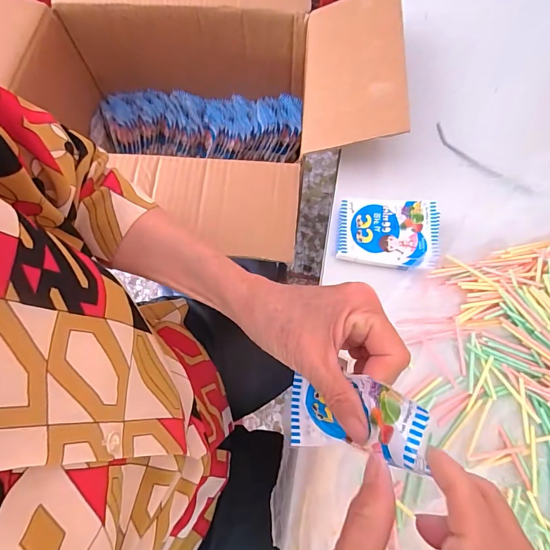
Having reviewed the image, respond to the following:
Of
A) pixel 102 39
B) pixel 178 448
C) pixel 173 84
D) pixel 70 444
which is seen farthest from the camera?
pixel 173 84

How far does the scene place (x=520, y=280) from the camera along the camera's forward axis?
0.392m

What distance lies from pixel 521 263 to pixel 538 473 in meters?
0.206

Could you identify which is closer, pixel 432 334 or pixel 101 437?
pixel 101 437

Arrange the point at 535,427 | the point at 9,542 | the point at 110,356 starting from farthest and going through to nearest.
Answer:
the point at 535,427, the point at 110,356, the point at 9,542

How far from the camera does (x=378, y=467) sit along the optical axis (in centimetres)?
18.1

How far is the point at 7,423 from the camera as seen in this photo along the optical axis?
17.6 centimetres

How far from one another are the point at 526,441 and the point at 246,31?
0.625m

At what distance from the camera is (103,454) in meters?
0.217

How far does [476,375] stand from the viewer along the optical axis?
36.9 cm

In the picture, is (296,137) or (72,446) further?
(296,137)

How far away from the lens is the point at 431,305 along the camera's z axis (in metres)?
0.389

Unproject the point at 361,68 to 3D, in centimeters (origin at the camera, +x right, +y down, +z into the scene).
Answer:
(10.4, -24.8, 44.3)

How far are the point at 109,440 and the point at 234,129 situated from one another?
0.570 metres

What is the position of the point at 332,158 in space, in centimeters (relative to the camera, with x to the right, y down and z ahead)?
(18.6, -38.0, 120.0)

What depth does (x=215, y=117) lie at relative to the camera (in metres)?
0.663

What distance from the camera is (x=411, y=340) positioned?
1.244 ft

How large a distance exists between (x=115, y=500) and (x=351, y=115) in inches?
16.49

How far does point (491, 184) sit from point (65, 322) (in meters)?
0.459

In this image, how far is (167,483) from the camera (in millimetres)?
274

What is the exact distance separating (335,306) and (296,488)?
0.668ft

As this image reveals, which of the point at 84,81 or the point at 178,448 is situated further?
the point at 84,81

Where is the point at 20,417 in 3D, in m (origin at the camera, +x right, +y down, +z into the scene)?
(-0.125, 0.070, 0.181)
